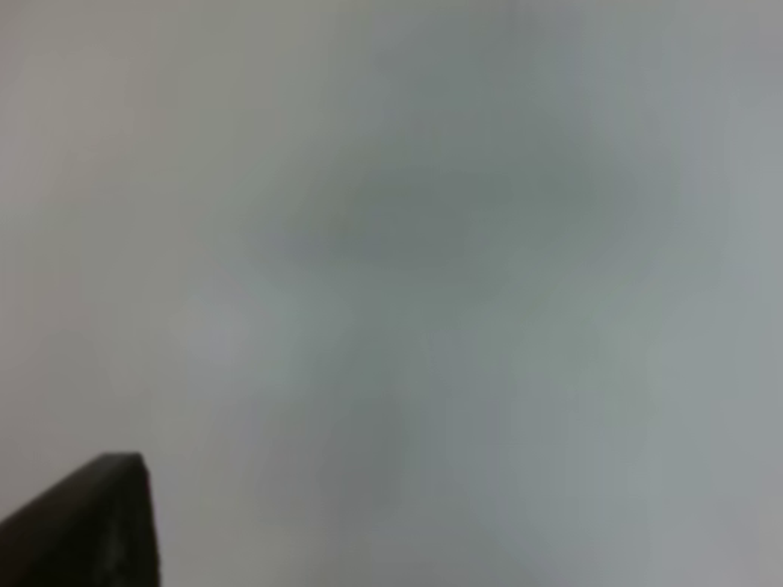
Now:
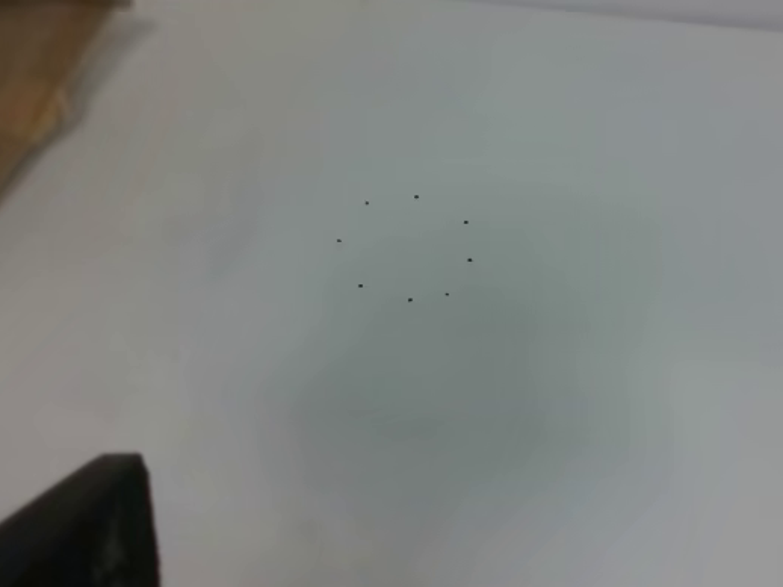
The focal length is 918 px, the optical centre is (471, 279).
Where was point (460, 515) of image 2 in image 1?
[483, 333]
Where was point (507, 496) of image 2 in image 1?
[535, 313]
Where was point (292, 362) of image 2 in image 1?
[295, 157]
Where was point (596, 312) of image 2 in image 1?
[643, 95]
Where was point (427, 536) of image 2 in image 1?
[447, 356]
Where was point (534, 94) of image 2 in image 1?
out of view
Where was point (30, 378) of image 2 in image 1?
[4, 175]
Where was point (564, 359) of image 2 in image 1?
[604, 153]
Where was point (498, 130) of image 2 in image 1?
out of view
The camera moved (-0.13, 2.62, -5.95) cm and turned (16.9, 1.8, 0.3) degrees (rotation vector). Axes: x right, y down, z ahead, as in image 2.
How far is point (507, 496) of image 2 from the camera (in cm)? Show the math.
Same point in image 1: (535, 313)
Lens distortion: small
Corrected for the turn = (535, 313) rotated by (-16.9, -1.8, -0.3) degrees = (510, 595)
Shift in y = 595 - 496 = 99 px
Pixels from centre = 595 - 279 = 316 px
Depth = (focal length · move down - pixels from centre · move ahead) / shift = (918 · 2.62 - 316 · (-5.95)) / 99 = (2405.16 - (-1880.2)) / 99 = 4285.36 / 99 = 43.3 cm
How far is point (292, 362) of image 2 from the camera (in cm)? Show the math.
Same point in image 1: (295, 157)
Lens distortion: small
Corrected for the turn = (295, 157) rotated by (-16.9, -1.8, -0.3) degrees = (264, 431)
Shift in y = 431 - 362 = 69 px
Pixels from centre = 431 - 279 = 152 px
Depth = (focal length · move down - pixels from centre · move ahead) / shift = (918 · 2.62 - 152 · (-5.95)) / 69 = (2405.16 - (-904.4)) / 69 = 3309.56 / 69 = 48.0 cm
